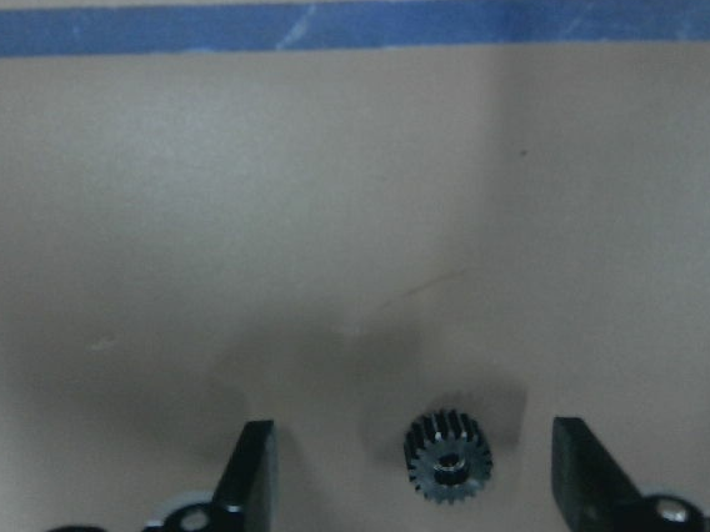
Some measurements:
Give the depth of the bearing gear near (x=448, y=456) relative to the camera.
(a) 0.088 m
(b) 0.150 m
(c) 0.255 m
b
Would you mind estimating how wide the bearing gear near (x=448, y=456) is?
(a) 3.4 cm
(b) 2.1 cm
b
